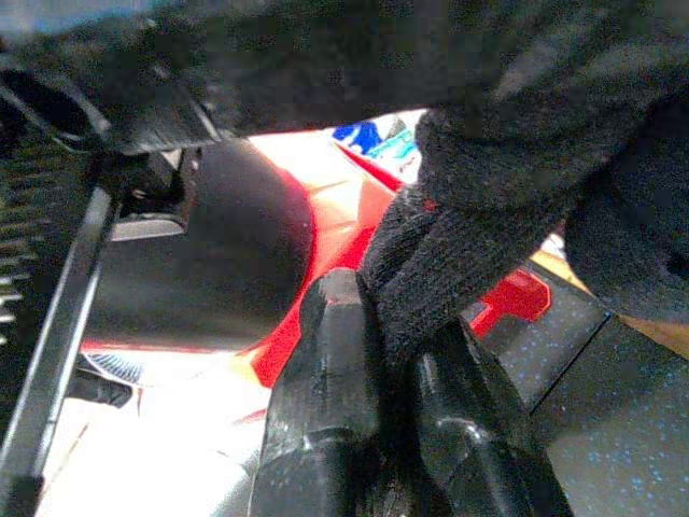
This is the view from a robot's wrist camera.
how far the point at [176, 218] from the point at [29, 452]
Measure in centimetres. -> 6.0
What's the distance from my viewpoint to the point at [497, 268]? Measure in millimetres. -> 65
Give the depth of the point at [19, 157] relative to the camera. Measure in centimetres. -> 8.0
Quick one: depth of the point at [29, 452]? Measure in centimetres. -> 6.4
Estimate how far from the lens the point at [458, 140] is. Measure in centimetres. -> 6.2
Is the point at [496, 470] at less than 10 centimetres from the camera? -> Yes.
